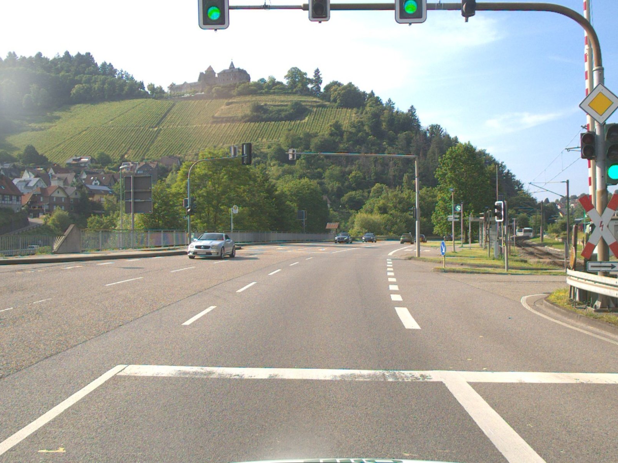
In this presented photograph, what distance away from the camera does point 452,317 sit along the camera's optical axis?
39.0ft

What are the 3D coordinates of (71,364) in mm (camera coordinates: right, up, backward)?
(-2656, -1418, -7022)

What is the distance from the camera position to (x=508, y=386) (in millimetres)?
6327

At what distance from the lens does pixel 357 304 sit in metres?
13.7

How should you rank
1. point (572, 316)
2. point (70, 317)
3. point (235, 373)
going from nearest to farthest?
point (235, 373) < point (70, 317) < point (572, 316)

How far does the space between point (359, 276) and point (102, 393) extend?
16.8 m

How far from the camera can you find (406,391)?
240 inches

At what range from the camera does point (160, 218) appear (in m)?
57.2

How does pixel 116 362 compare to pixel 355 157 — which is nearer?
pixel 116 362

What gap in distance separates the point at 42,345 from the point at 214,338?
2216mm

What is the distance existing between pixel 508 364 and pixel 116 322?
606 cm

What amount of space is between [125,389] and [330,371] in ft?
7.09

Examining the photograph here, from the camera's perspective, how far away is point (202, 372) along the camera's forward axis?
6816mm

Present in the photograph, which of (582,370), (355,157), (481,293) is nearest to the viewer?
(582,370)

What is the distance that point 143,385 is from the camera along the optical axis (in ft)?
20.2

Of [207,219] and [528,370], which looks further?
[207,219]

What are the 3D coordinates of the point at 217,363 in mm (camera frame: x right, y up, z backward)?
(-1062, -1461, -7270)

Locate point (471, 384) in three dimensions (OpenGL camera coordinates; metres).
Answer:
(1.66, -1.49, -6.34)

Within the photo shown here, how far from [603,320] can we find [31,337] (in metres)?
9.22

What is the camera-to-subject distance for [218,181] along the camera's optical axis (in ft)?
224

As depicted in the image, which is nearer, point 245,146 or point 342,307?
point 342,307

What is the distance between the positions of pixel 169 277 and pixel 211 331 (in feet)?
33.6

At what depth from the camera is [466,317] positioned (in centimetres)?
1185
